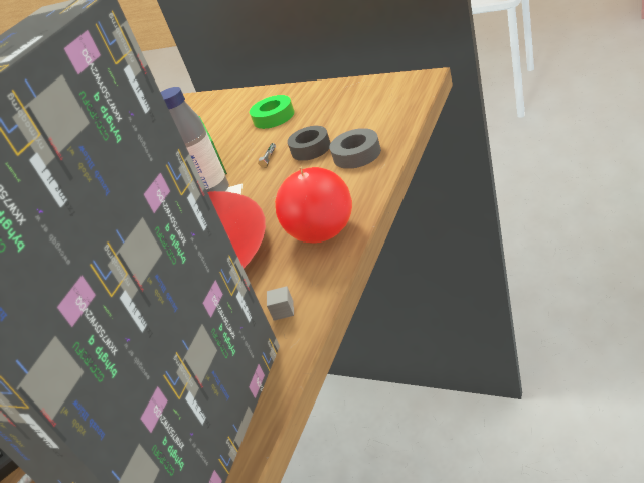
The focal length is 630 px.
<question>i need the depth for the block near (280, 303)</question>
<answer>57.2cm.</answer>
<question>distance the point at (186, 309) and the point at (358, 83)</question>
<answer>59.2cm.</answer>
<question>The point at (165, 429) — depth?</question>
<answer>39.9cm.</answer>
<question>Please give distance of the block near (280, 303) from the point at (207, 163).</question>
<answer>26.0cm.</answer>
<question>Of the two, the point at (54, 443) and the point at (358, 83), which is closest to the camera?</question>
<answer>The point at (54, 443).</answer>
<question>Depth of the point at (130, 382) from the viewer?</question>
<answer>37.0cm.</answer>
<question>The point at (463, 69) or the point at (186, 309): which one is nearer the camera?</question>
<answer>The point at (186, 309).</answer>
